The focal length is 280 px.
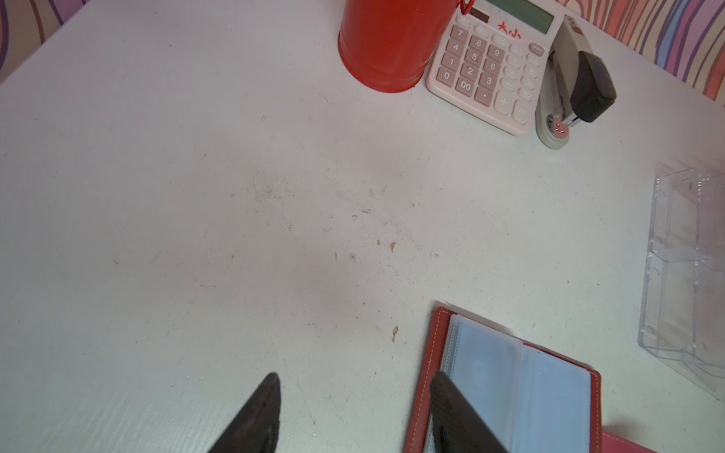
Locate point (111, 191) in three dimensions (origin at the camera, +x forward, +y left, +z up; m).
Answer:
(0.194, 0.177, 0.023)

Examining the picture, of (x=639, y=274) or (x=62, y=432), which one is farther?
(x=639, y=274)

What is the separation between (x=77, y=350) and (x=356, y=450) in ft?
0.607

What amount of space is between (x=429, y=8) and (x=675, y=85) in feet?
1.471

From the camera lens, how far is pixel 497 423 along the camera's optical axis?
8.04 inches

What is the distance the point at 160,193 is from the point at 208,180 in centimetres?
3.4

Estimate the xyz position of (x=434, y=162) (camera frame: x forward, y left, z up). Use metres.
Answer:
(0.268, -0.068, 0.057)

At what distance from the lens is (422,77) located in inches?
11.52

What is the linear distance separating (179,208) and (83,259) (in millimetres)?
64

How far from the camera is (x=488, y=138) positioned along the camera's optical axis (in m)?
0.294

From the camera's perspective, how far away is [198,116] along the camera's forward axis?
0.224m

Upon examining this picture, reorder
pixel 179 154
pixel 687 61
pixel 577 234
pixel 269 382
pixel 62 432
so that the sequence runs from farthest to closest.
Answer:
pixel 687 61
pixel 577 234
pixel 179 154
pixel 62 432
pixel 269 382

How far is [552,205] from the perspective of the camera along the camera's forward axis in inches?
11.43

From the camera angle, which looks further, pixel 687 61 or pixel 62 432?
pixel 687 61

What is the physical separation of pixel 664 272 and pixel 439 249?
0.848 ft

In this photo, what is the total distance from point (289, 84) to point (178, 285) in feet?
0.592

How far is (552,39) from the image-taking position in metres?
0.313

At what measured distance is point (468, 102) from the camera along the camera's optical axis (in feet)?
0.926

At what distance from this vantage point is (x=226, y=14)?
10.14 inches

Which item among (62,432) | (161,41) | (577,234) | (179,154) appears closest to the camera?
(62,432)

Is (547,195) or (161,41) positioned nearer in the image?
(161,41)

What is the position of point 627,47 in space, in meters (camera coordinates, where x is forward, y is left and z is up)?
(0.413, -0.376, 0.237)

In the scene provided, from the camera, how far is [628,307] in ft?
0.912
